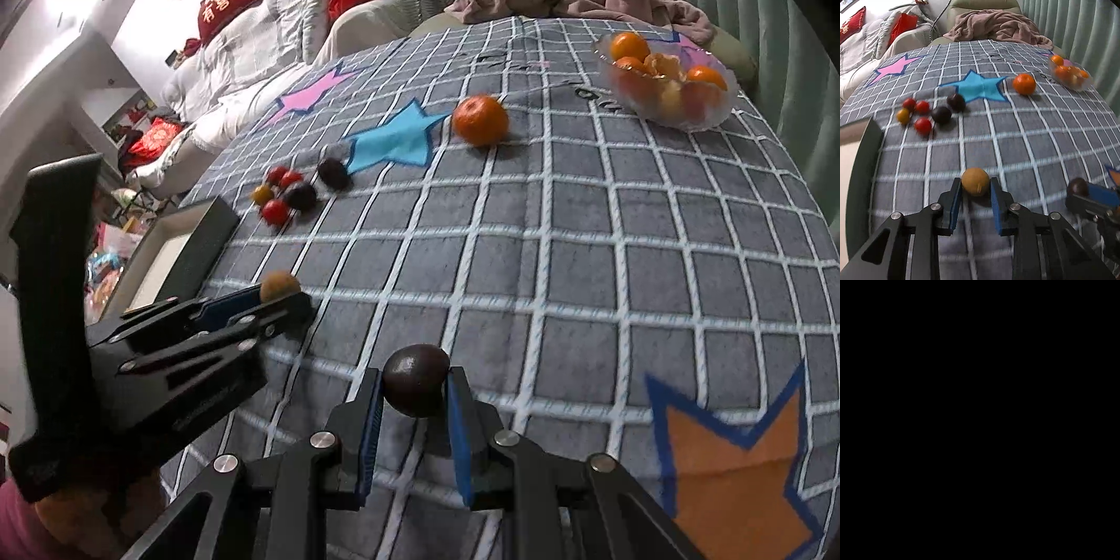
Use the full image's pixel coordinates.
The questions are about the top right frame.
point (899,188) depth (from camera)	0.12 m
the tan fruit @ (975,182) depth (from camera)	0.11 m
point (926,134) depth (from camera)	0.16 m
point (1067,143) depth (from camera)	0.16 m
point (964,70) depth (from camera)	0.26 m
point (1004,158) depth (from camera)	0.14 m
